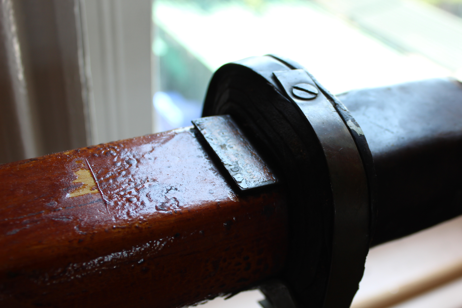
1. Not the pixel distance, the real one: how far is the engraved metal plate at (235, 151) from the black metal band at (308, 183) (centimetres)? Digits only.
2.9
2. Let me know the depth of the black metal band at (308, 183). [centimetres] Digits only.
19.6
